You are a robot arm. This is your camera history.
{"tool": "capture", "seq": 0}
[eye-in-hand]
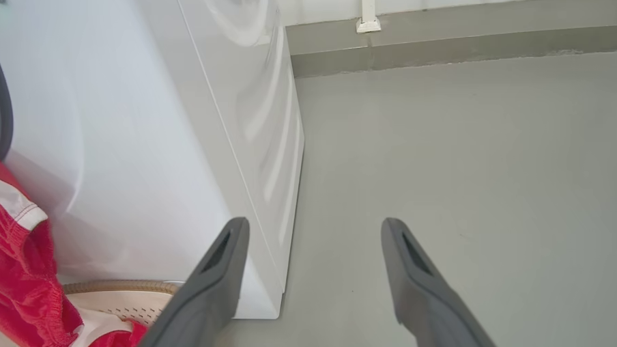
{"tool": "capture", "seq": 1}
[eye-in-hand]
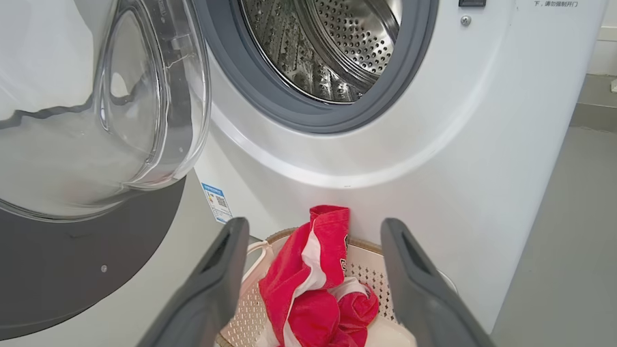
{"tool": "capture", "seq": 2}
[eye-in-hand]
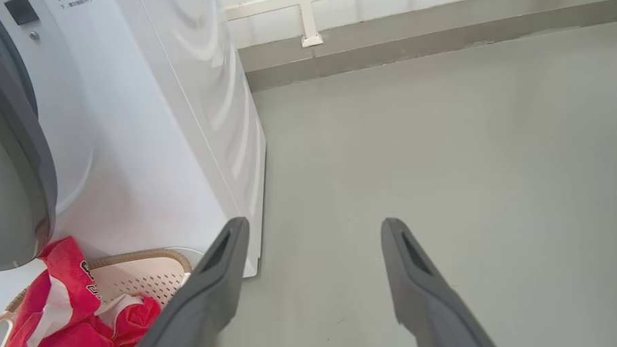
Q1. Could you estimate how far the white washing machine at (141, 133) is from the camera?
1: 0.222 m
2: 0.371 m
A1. 2

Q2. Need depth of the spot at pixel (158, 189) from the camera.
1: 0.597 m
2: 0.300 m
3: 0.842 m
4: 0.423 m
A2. 4

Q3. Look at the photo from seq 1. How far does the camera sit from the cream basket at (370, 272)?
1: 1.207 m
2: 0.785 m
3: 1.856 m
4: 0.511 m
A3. 4

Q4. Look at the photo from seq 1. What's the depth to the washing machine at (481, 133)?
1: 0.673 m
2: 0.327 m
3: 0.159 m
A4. 2

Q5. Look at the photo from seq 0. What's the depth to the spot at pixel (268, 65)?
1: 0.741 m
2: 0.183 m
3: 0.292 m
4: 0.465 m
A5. 4

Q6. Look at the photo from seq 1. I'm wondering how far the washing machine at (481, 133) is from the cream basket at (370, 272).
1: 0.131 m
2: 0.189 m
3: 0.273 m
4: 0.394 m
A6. 3

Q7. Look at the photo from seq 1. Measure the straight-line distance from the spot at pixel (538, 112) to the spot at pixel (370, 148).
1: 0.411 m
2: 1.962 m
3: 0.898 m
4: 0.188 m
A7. 4

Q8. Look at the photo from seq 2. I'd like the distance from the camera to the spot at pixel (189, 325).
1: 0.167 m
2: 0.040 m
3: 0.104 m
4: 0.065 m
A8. 4

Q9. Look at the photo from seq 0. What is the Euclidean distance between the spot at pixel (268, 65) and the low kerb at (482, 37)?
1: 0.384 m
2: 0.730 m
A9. 2

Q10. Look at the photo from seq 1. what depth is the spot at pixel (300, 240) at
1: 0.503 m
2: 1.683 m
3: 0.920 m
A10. 1

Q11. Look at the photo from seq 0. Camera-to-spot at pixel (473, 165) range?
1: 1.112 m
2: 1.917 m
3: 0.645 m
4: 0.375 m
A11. 3

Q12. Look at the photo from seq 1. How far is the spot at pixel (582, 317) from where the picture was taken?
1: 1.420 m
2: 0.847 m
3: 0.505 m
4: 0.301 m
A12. 3

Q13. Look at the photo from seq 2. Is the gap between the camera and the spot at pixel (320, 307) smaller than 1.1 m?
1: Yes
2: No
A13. 1

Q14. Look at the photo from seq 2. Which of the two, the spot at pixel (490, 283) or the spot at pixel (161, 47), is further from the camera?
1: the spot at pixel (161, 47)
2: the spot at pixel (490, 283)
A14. 2

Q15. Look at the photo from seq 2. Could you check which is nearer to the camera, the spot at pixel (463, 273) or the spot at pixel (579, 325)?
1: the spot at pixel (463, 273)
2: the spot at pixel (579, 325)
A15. 2

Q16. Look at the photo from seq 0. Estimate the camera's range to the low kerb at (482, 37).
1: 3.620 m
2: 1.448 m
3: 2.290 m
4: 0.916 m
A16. 4

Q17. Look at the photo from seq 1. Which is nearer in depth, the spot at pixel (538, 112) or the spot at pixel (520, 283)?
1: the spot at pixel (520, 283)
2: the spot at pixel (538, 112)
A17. 2

